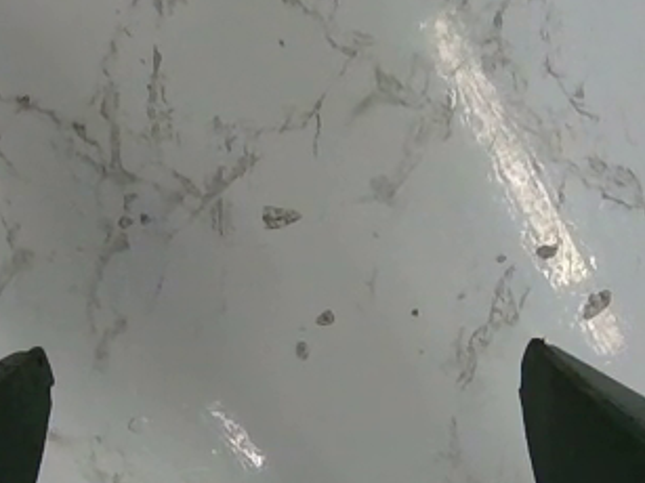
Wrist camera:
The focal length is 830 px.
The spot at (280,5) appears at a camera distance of 8.9 in.
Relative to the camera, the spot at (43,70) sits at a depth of 8.6 in.
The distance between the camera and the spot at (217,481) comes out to 9.8 in.
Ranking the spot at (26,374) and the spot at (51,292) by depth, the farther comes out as the spot at (51,292).
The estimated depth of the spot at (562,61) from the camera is 9.6 in.
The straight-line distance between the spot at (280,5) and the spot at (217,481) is 5.6 in.
